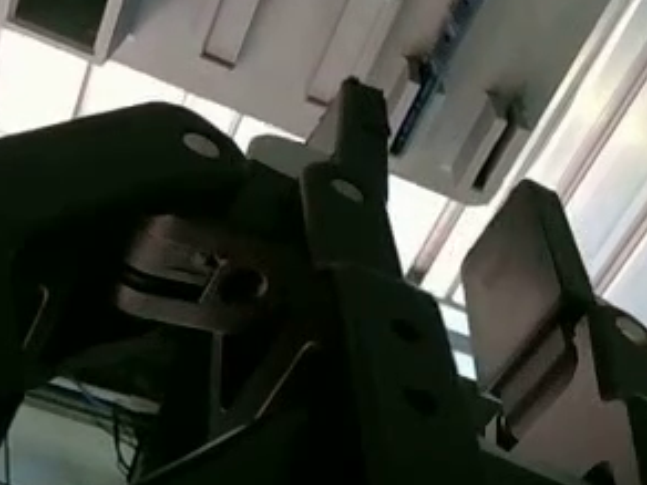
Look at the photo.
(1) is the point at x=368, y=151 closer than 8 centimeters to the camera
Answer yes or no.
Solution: no
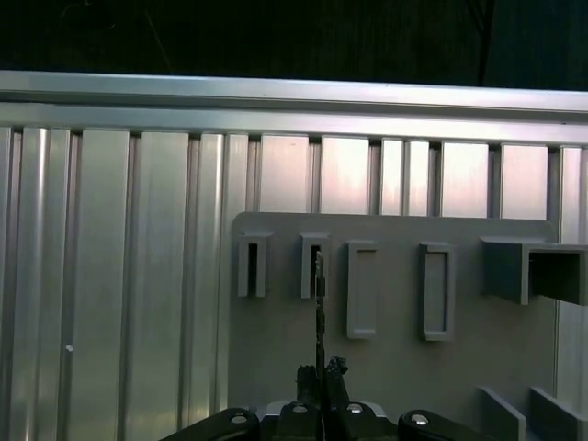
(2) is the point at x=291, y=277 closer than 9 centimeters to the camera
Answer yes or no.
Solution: no
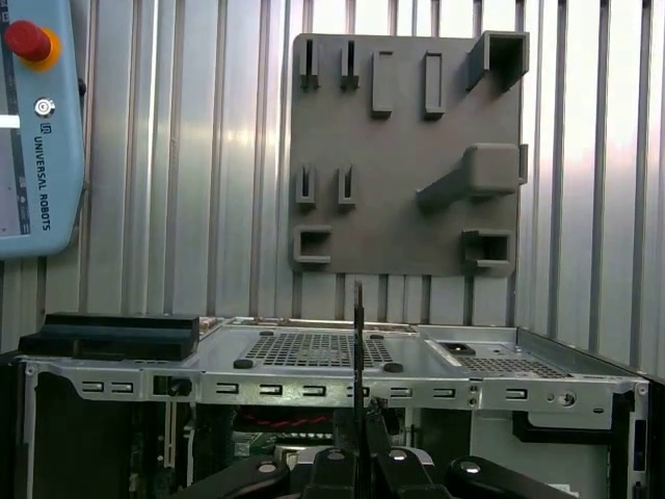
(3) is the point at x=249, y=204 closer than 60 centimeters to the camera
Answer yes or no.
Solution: yes
